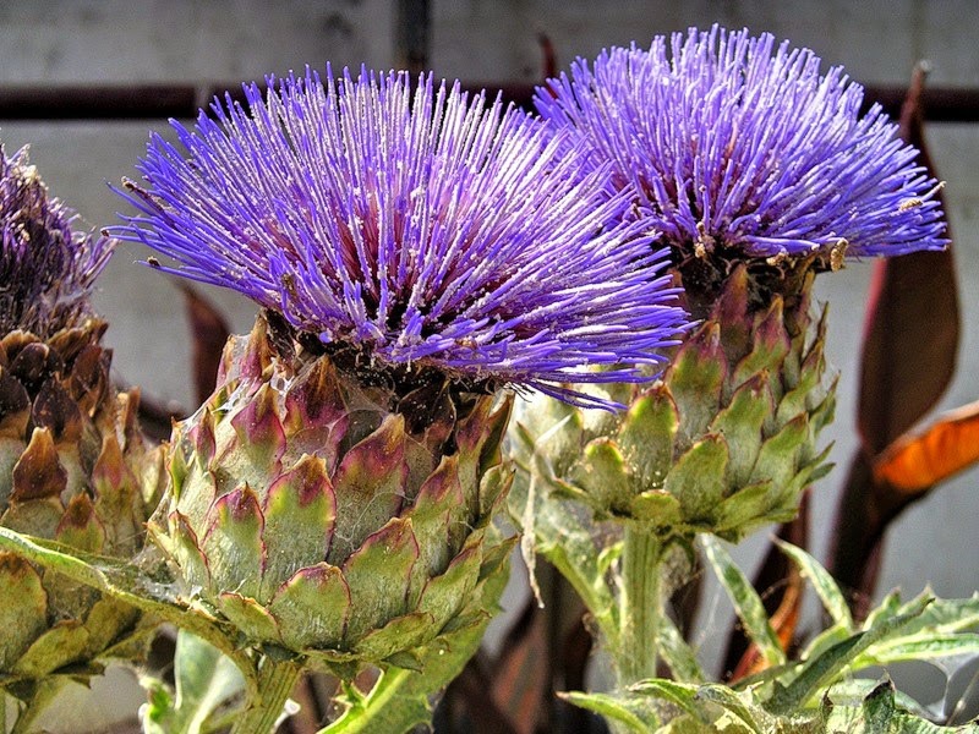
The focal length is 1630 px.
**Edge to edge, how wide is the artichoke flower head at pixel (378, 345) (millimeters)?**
~125 millimeters

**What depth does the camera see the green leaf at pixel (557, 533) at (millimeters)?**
~450 millimeters

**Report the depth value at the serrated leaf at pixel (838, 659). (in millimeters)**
~380 millimeters

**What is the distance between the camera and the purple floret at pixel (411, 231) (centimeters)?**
~34.3 centimeters

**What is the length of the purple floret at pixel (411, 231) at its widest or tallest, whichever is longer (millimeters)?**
~119 millimeters

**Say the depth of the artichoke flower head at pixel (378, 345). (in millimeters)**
~341 millimeters

